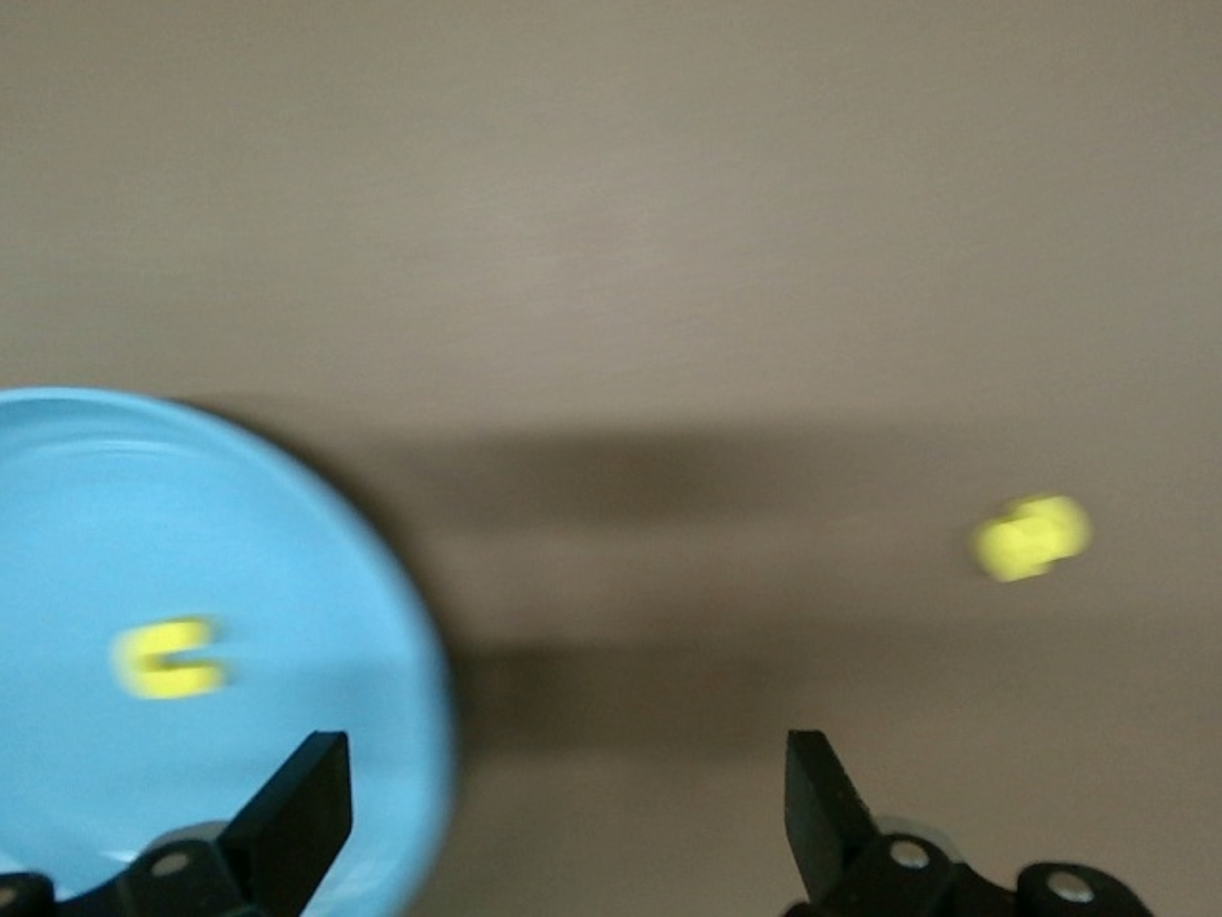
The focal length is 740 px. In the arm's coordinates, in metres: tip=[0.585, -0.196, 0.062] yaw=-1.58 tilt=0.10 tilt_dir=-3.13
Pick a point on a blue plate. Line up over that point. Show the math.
Blue plate: pixel (163, 533)
Spot straight below the gripper: (583, 624)
Gap right in the picture ≈ -0.124 m
Gap up in the picture ≈ 0.034 m
Picture right, in the arm's axes = (cos(yaw), sin(yaw)) = (cos(-1.58), sin(-1.58)) = (-0.009, -1.000)
Picture up, in the arm's axes = (-sin(yaw), cos(yaw)) = (1.000, -0.009)
Move = gap right * picture right + gap up * picture up = -0.124 * (-0.009, -1.000) + 0.034 * (1.000, -0.009) = (0.035, 0.124) m
Goal = tip + move = (0.585, -0.196) + (0.035, 0.124) = (0.620, -0.072) m
Length of the move = sqrt(0.035^2 + 0.124^2) = 0.129 m
Lined up already (within 0.02 m)? 0.129 >= 0.02, so no
